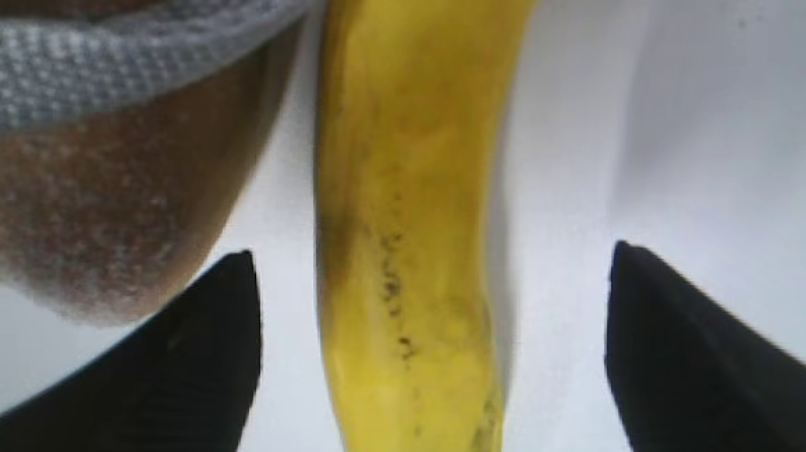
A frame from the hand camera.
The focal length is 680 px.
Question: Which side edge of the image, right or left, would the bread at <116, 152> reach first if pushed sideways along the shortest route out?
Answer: left

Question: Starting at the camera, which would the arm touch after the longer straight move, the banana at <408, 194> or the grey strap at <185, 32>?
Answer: the banana

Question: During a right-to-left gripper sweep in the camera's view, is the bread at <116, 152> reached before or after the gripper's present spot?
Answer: after

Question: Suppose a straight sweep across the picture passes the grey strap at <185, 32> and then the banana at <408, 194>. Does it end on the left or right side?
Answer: right

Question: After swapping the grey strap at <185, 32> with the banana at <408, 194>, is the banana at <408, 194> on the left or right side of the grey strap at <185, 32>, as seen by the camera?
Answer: left

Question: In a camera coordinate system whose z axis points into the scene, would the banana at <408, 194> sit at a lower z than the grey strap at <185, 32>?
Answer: no

